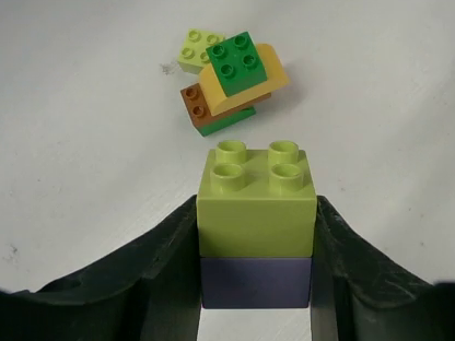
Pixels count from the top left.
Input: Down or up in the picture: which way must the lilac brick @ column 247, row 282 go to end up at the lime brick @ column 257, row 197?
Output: Up
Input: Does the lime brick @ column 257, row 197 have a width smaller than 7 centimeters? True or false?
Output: True
